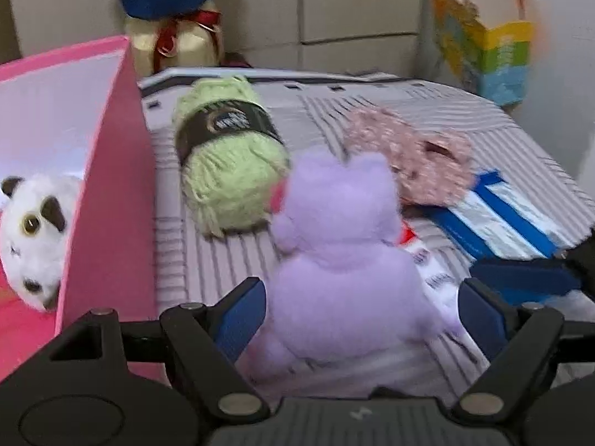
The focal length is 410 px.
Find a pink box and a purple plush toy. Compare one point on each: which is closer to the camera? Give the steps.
Pink box: at (63, 110), depth: about 25.7 cm
Purple plush toy: at (346, 295), depth: about 17.7 cm
Compare the depths: 17.7 < 25.7
Answer: purple plush toy
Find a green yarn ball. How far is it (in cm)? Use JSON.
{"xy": [229, 175], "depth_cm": 23.3}
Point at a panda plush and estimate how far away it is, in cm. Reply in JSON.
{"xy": [38, 213], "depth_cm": 16.2}
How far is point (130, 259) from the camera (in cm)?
17.9
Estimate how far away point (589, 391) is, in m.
0.057
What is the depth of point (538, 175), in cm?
35.6
